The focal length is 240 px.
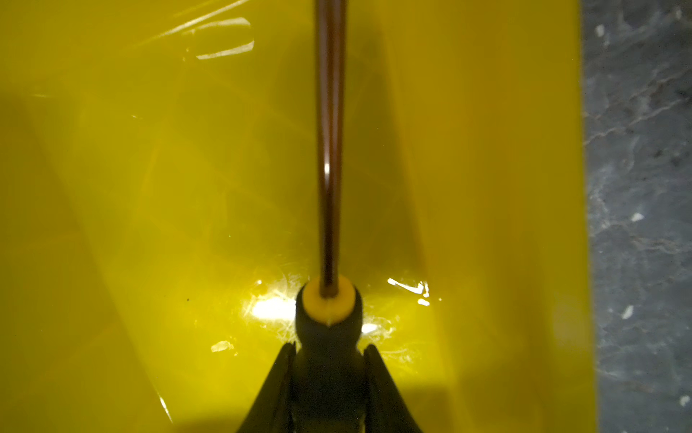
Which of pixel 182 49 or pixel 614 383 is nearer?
pixel 182 49

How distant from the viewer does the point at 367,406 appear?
0.073 m

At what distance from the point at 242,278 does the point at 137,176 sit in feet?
0.206

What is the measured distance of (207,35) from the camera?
94 millimetres

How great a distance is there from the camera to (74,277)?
114 millimetres

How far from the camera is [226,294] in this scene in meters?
0.121

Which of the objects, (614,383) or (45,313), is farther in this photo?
(614,383)

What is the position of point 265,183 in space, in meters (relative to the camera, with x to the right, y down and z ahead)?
(-0.029, -0.013, 0.106)

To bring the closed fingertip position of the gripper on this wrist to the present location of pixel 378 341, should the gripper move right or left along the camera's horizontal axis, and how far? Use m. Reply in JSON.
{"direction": "right", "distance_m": 0.026}

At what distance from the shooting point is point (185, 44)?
95 millimetres

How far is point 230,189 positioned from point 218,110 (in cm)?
3.1

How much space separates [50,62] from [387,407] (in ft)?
0.553

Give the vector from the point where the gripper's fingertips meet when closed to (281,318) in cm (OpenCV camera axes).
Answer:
(-2.5, -0.1, 3.1)

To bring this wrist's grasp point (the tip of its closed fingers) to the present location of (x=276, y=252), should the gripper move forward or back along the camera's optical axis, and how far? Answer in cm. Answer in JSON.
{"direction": "forward", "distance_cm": 2.1}

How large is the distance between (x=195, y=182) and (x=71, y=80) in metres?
0.061

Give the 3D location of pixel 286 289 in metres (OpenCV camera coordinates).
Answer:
(-0.023, 0.034, 0.121)

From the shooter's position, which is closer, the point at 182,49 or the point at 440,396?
the point at 182,49

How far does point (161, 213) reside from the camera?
4.39 inches

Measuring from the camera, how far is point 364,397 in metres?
0.073

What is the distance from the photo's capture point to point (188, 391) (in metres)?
0.136

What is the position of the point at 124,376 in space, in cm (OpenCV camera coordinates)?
(-10.8, 7.8, 12.6)

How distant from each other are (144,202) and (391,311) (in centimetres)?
12.8

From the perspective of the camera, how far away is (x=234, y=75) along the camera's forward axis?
0.318ft

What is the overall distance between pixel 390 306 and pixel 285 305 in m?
0.053

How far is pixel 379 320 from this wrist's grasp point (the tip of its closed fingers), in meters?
0.040
